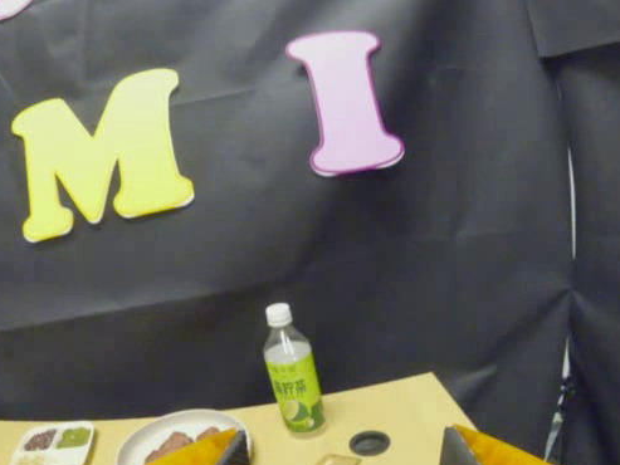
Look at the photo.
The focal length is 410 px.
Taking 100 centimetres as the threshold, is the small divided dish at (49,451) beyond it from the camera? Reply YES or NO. NO
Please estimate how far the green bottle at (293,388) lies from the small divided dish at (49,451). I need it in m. 0.446 metres
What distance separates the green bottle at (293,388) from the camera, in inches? 18.7 inches
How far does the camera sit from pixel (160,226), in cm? 68.2 centimetres
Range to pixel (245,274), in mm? 698 millimetres
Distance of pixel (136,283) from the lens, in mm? 677 millimetres
